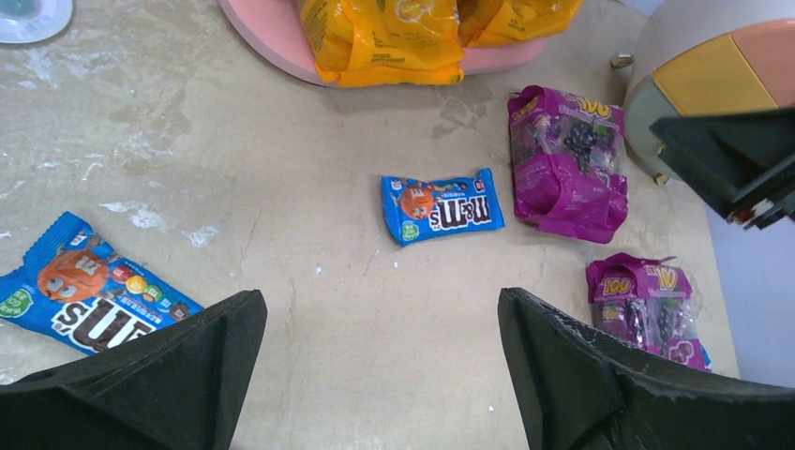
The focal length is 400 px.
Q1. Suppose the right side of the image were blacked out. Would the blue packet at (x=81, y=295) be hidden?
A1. no

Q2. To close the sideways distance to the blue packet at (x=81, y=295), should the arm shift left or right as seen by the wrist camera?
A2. left

